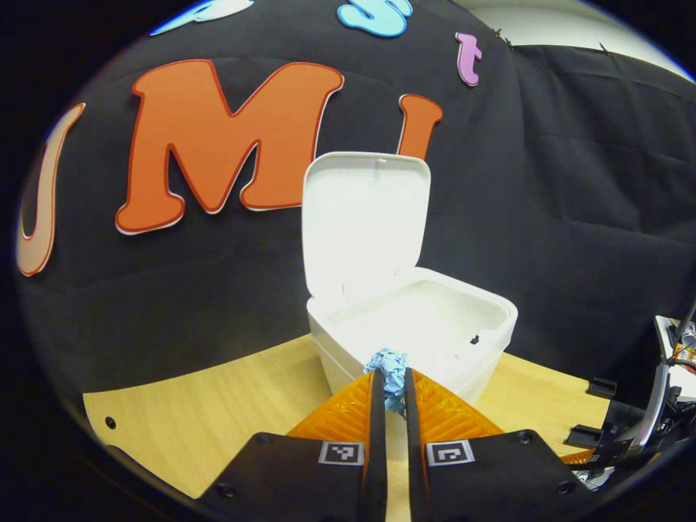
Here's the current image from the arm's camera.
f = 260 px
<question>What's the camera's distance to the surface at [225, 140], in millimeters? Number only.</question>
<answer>305</answer>
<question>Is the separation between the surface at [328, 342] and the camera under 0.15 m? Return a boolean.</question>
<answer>false</answer>
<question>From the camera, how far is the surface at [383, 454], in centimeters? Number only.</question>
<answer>6.1</answer>
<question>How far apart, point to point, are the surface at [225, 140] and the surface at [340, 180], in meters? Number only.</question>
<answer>0.207</answer>
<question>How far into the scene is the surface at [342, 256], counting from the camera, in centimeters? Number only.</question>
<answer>31.4</answer>
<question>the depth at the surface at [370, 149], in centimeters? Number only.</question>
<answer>47.9</answer>
